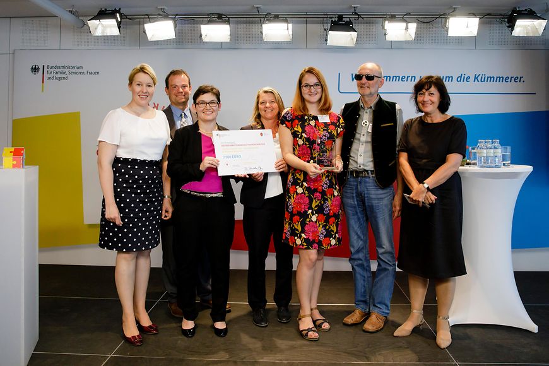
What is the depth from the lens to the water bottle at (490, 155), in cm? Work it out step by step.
Opposite edges: (489, 139), (490, 167)
Actual span across the line of sight ~ 20.0 cm
Apparent span = sqrt((490 - 489)**2 + (167 - 139)**2) = 28 px
Focal length ~ 410 px
Depth = focal length * actual span / apparent span = 410 * 20.0 / 28 = 292.9 cm
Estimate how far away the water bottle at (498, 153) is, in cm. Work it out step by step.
Opposite edges: (496, 139), (499, 167)
Actual span across the line of sight ~ 20.3 cm
Apparent span = sqrt((499 - 496)**2 + (167 - 139)**2) = 28 px
Depth = focal length * actual span / apparent span = 410 * 20.3 / 28 = 297.2 cm
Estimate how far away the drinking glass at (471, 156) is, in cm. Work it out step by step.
Opposite edges: (471, 146), (471, 165)
Actual span across the line of sight ~ 15.0 cm
Apparent span = 165 - 146 = 19 px
Depth = focal length * actual span / apparent span = 410 * 15.0 / 19 = 323.7 cm
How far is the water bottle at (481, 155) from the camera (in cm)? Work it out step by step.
Opposite edges: (481, 139), (481, 167)
Actual span across the line of sight ~ 19.9 cm
Apparent span = 167 - 139 = 28 px
Depth = focal length * actual span / apparent span = 410 * 19.9 / 28 = 291.4 cm
